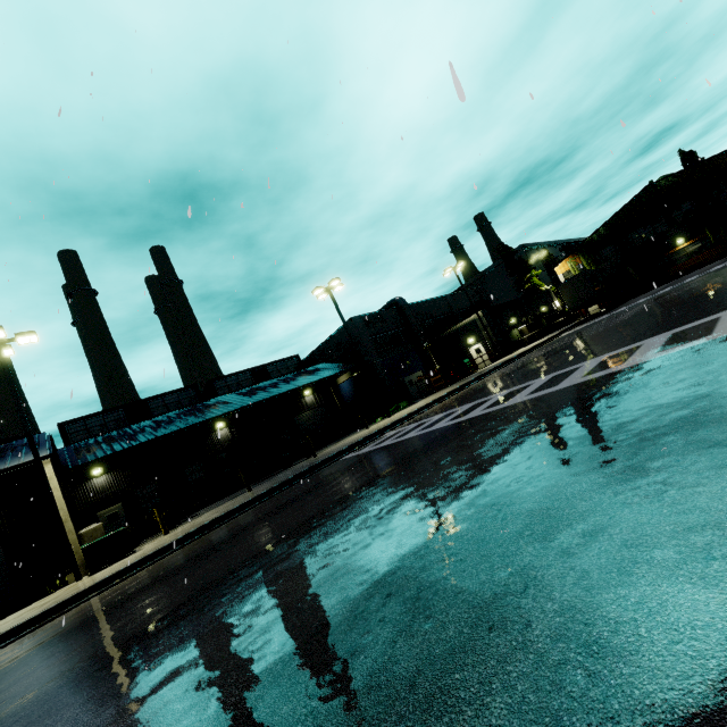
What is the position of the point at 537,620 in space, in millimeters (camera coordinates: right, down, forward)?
(912, 1345, 1900)

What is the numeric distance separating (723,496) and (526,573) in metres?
1.24

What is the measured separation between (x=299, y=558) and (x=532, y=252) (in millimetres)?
74611

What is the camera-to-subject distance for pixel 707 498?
2221 millimetres

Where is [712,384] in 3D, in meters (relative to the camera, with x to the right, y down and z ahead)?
(3.83, 0.23, 3.99)

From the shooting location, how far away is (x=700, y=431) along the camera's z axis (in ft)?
10.1

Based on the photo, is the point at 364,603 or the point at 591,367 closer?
the point at 364,603

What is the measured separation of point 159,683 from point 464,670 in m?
2.96

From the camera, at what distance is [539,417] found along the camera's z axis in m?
6.22

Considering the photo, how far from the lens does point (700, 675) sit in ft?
4.30

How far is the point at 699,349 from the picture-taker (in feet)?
18.7

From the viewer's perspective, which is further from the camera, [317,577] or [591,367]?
[591,367]

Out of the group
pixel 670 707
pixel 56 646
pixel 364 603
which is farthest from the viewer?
pixel 56 646

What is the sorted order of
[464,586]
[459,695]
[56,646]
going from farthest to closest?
1. [56,646]
2. [464,586]
3. [459,695]

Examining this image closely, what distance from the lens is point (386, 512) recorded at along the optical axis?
16.2ft

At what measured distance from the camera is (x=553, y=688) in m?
1.51

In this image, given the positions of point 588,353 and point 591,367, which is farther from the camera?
point 588,353

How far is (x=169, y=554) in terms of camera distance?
428 inches

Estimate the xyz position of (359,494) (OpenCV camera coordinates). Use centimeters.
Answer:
(-7, 247, 685)

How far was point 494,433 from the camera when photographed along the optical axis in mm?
6602

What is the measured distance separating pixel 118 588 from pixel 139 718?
833 centimetres

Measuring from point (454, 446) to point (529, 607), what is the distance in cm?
510

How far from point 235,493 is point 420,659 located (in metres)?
24.9
